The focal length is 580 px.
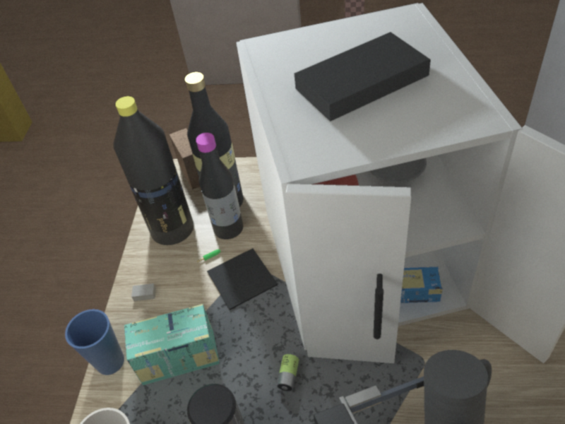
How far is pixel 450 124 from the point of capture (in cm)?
68.6

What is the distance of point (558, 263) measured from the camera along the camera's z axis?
0.737 meters

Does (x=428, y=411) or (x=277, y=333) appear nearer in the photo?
(x=428, y=411)

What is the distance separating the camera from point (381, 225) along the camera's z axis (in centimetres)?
66.0

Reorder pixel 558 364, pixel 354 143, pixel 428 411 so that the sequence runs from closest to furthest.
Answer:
pixel 354 143
pixel 428 411
pixel 558 364

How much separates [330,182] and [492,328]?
0.376 metres

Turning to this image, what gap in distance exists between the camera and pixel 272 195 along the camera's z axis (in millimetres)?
832

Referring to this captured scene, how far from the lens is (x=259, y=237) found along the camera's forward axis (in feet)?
3.628

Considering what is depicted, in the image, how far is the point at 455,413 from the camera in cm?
71.9

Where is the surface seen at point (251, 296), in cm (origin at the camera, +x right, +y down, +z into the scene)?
(-5.4, 14.8, 101.2)

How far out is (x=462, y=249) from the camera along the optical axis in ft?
2.989

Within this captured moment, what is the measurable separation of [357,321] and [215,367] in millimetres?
259

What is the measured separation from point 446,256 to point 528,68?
1920 millimetres

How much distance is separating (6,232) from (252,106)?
174.3cm

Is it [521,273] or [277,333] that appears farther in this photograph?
[277,333]

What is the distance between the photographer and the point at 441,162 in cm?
90.9

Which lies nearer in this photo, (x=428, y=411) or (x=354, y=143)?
(x=354, y=143)

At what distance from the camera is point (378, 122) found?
70.1 cm

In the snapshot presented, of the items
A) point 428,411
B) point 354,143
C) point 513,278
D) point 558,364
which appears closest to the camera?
point 354,143

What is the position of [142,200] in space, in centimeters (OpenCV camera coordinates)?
(-24.9, -2.1, 102.3)

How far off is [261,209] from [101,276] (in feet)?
3.570

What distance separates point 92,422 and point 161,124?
191.8cm

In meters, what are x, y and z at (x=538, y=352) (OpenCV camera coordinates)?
(0.390, 0.215, 0.876)
